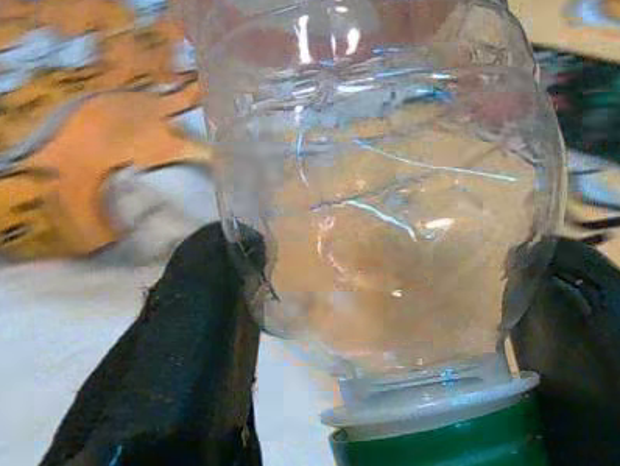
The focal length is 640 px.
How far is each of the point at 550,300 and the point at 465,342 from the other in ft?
0.042

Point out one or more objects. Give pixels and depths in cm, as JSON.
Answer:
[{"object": "bottle", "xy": [380, 155], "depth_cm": 8.4}]

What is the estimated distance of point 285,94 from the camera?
8.9 centimetres

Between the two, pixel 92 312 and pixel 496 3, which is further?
pixel 92 312

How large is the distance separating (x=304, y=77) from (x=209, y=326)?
37mm

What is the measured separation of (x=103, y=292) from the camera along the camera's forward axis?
423mm

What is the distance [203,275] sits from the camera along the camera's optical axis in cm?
8.4

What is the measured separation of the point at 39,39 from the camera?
0.817 meters

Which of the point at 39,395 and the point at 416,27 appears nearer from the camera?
the point at 416,27

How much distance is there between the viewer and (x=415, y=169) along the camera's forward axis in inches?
3.26

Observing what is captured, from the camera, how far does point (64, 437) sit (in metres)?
0.064

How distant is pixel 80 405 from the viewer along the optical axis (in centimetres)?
6.5

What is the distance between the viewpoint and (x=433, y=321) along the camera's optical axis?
0.081 m

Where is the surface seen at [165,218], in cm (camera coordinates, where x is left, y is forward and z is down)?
(8.9, 39.7, -0.9)

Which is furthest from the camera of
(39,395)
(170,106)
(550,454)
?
(170,106)

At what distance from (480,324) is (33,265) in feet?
1.416

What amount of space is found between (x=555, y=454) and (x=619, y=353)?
1.8cm

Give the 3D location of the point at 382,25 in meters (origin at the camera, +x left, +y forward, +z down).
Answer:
(-0.010, 0.088, -0.029)
